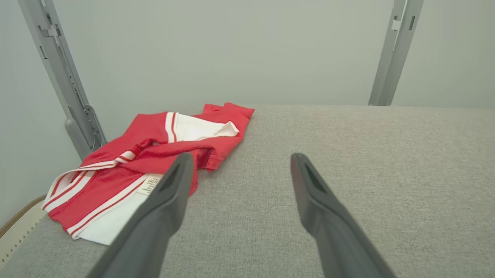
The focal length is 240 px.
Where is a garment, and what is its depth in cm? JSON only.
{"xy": [95, 196], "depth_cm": 29.9}
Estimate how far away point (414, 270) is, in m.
0.203
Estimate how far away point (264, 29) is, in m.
0.693
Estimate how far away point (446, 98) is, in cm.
75.0
